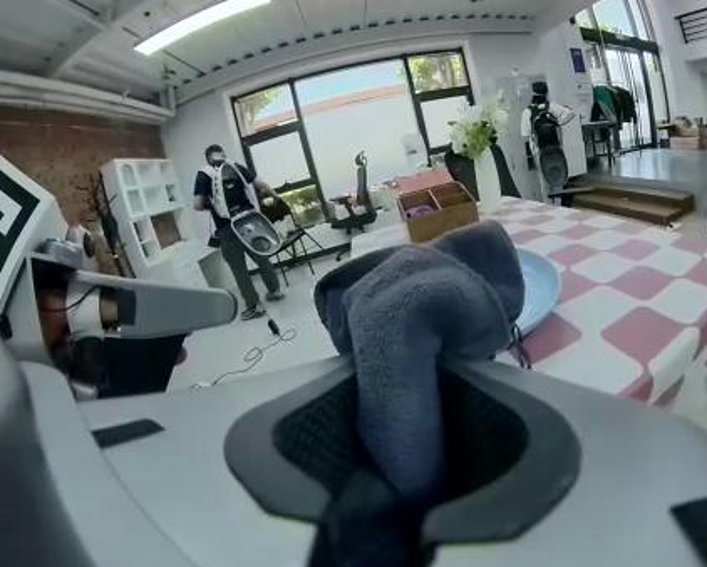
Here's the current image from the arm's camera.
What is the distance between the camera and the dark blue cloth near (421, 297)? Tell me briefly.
Estimated at 0.09m.
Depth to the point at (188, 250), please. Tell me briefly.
Depth: 2.95m.
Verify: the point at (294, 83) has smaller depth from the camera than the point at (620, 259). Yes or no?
No.
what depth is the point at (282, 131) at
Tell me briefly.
Depth: 3.23m.
